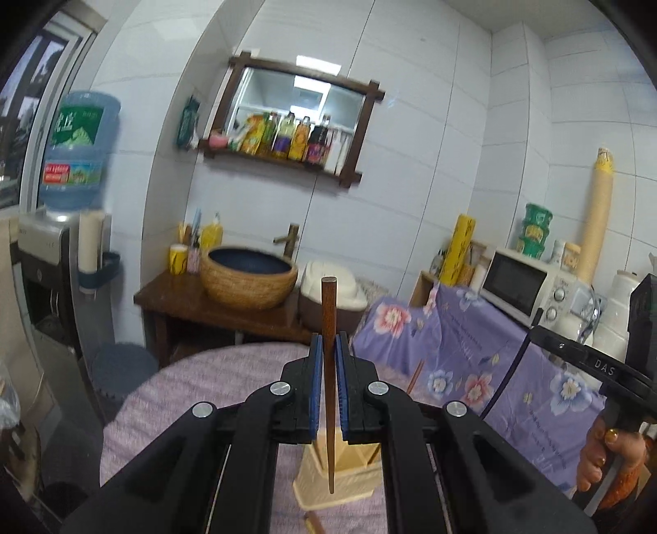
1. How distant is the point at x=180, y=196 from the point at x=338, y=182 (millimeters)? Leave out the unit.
736
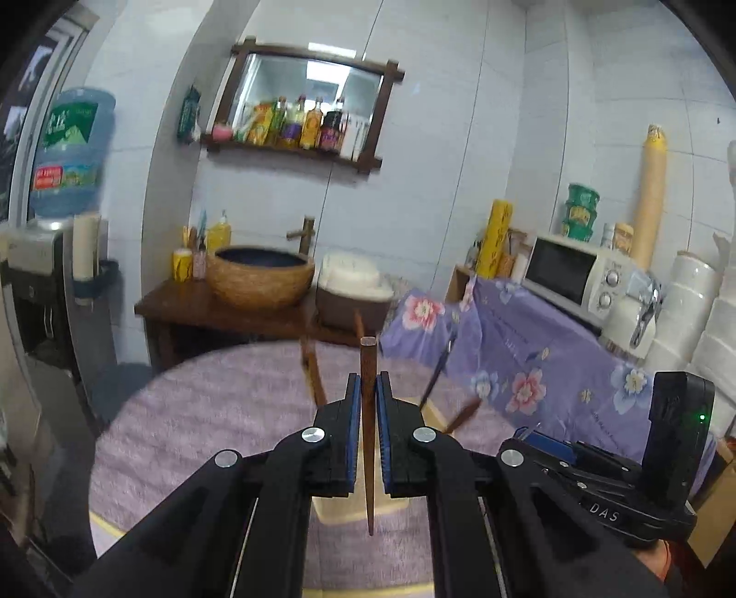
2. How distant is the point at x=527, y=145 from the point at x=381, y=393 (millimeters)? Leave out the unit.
1528
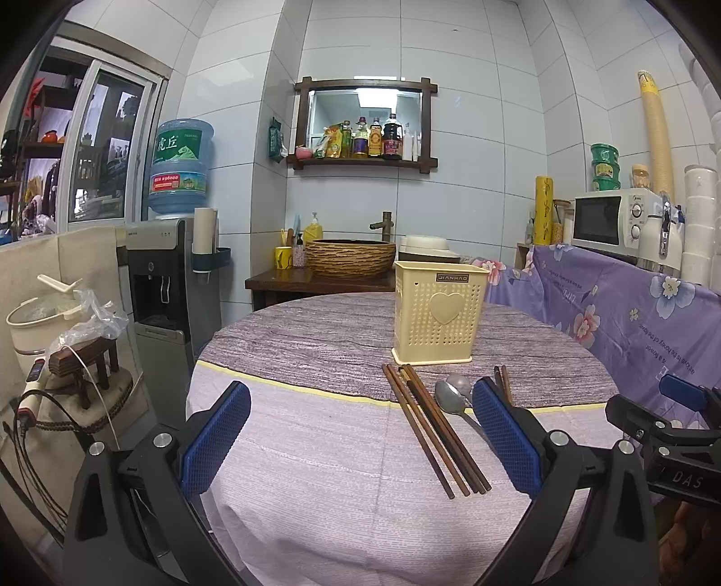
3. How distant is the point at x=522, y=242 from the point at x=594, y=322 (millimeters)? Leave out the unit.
816
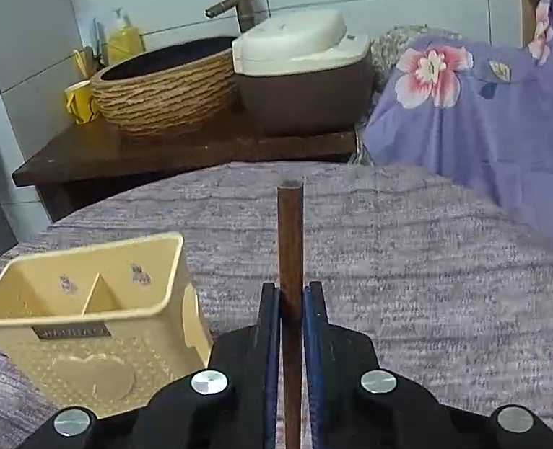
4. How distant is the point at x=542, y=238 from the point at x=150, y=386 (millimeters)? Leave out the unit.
407
